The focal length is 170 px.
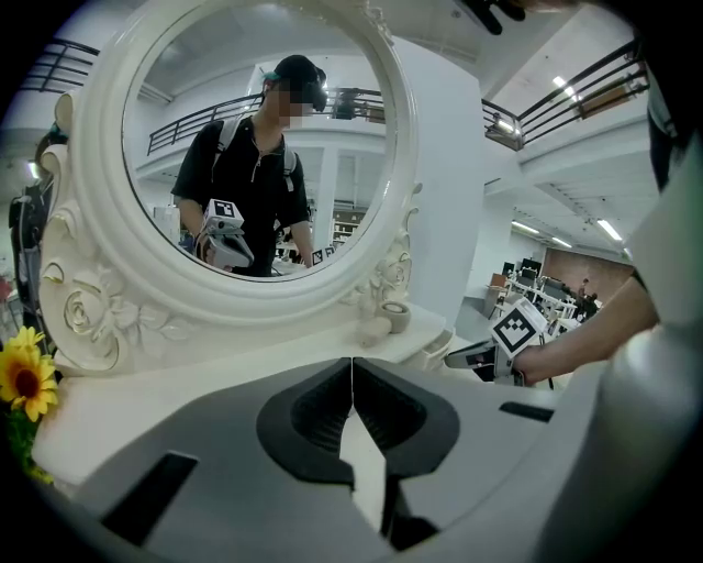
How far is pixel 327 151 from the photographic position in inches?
83.41

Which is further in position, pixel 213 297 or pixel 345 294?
pixel 345 294

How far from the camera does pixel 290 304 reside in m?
0.218

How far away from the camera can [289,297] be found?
0.215 metres

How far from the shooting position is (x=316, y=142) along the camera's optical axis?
2052 mm

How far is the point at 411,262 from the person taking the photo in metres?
0.414

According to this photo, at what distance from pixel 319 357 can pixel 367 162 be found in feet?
9.469

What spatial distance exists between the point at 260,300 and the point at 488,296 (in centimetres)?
439.7

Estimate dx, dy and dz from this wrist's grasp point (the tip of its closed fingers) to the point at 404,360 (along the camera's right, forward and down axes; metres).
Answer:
(0.094, 0.175, 0.098)

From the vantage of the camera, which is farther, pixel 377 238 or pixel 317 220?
pixel 317 220

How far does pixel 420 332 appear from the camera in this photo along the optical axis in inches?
12.78

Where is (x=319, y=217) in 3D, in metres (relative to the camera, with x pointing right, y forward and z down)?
(-0.480, 2.442, -0.955)

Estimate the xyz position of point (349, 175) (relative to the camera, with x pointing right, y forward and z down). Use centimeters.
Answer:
(-0.8, 242.1, -167.3)

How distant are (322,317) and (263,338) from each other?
0.103 m

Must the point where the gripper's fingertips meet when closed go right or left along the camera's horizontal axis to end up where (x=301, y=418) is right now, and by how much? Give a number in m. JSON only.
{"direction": "left", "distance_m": 0.029}

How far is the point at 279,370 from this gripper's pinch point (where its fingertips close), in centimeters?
14.4

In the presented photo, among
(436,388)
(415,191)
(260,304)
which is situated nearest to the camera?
(436,388)

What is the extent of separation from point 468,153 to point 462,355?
0.796m

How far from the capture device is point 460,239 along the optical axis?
2.078 feet

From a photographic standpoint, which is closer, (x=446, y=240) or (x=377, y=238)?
(x=377, y=238)

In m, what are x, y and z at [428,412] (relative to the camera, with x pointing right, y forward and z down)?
(0.029, 0.049, 0.050)

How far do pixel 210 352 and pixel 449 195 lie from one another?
2.799 ft

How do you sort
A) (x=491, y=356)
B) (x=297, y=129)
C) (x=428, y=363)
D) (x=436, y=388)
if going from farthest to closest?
(x=297, y=129)
(x=428, y=363)
(x=491, y=356)
(x=436, y=388)

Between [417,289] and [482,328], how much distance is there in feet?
8.993

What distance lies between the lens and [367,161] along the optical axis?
2298 mm

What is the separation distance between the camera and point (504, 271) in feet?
10.250

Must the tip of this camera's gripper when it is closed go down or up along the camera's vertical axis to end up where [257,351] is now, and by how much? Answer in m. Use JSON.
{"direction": "down", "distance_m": 0.053}
